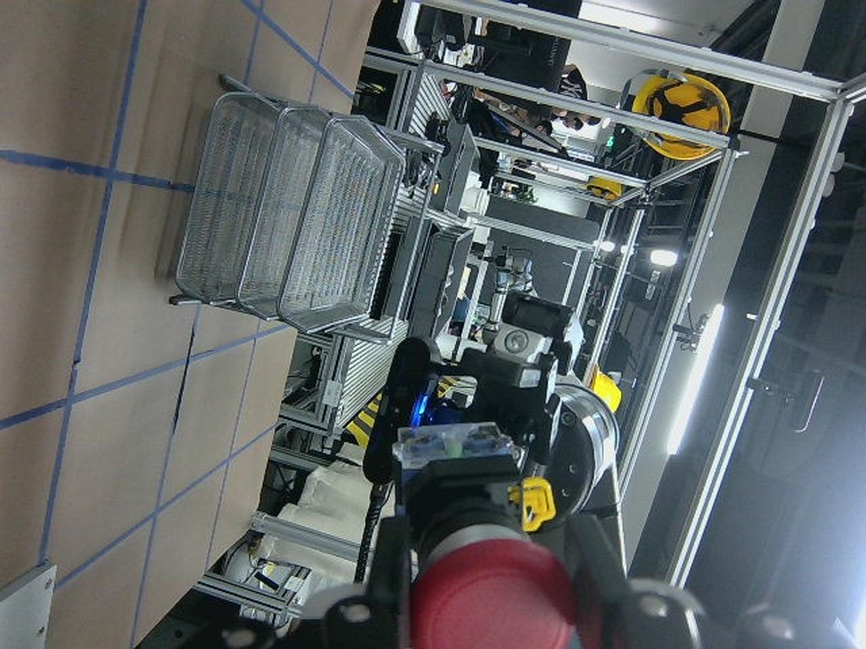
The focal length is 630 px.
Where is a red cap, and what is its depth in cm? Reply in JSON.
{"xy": [497, 594], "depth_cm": 13.1}
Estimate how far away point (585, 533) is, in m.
0.144
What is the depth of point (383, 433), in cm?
34.5
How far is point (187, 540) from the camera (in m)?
1.080
